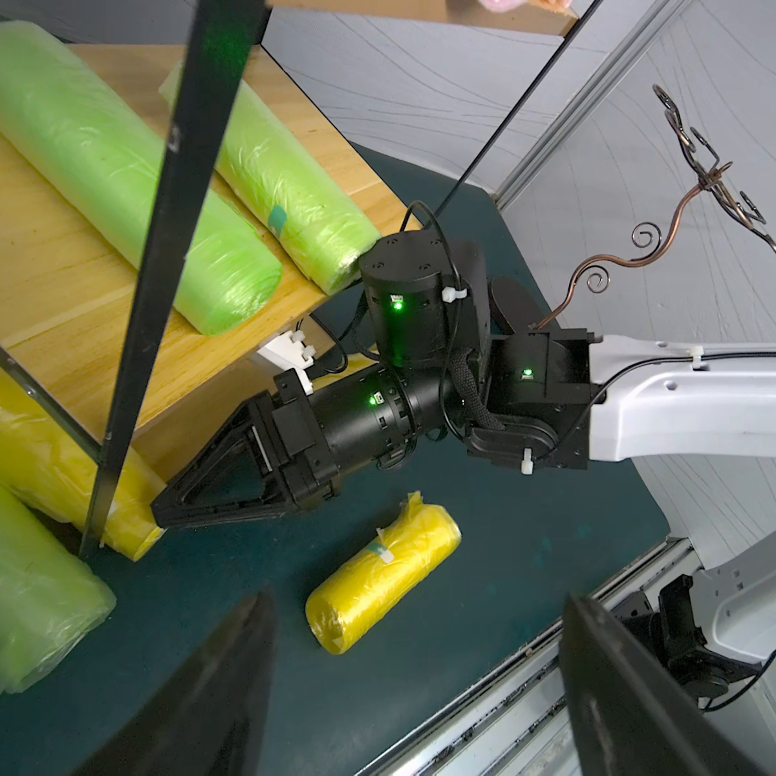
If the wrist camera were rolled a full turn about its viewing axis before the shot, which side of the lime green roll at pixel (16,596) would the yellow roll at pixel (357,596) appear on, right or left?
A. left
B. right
B
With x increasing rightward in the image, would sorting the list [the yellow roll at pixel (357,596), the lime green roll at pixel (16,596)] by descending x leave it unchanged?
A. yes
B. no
A
